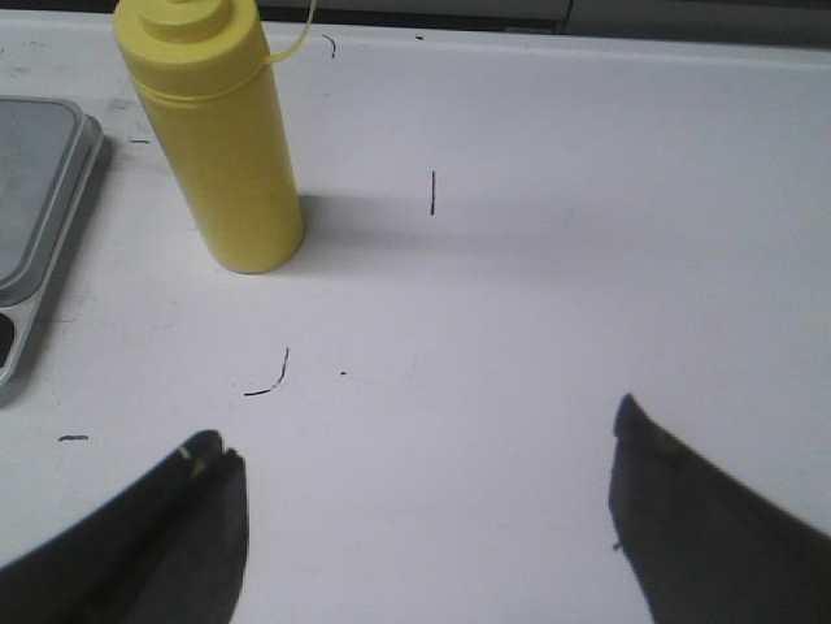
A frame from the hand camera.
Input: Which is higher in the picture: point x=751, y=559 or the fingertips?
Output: the fingertips
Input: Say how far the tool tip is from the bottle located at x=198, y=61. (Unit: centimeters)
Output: approximately 21.5 cm
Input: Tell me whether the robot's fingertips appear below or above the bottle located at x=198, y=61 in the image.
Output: below
